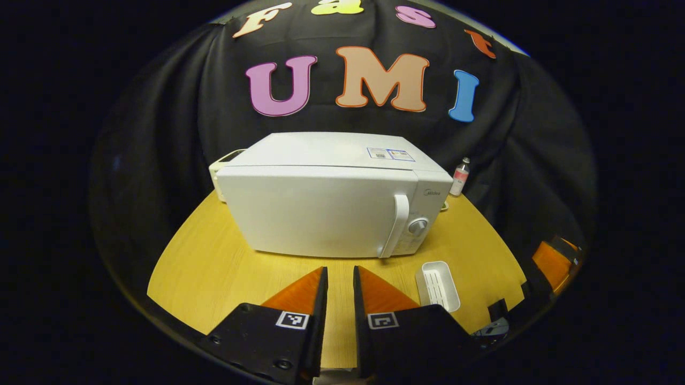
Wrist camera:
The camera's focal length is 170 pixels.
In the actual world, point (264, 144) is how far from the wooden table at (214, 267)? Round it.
37cm
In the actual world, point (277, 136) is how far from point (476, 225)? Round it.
72cm
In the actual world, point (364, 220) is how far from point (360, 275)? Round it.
16cm
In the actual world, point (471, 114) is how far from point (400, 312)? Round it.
78cm
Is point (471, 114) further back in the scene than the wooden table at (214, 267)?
Yes
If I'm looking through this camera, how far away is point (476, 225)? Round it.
46cm
